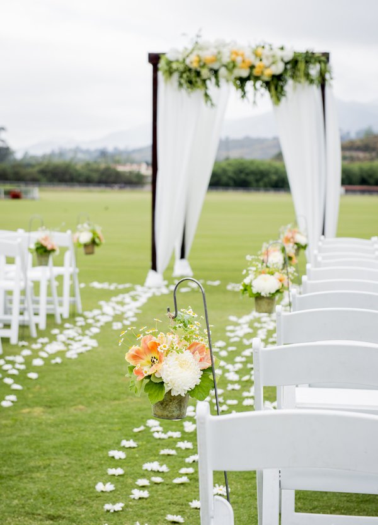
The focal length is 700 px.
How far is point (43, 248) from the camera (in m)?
6.242
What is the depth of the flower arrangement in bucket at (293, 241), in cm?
660.2
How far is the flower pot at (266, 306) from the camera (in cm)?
485.9
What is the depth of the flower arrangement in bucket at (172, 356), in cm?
216.0
